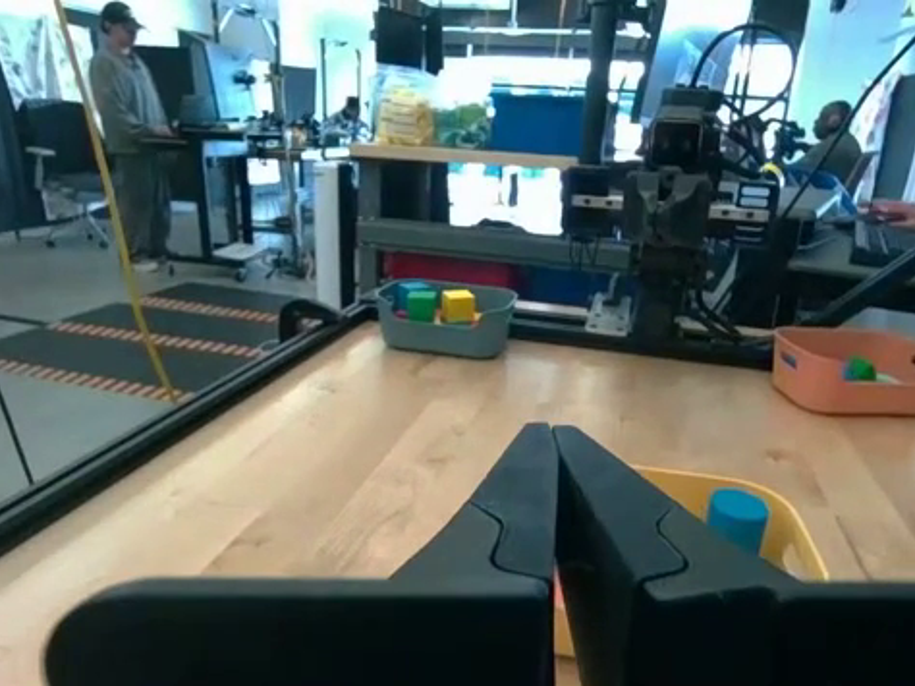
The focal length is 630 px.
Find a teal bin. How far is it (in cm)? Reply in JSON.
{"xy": [443, 339], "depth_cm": 68.7}
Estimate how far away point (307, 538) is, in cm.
37.9
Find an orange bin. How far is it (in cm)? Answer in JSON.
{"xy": [854, 393], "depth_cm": 58.6}
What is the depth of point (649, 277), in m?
0.723
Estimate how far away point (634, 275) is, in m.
0.731
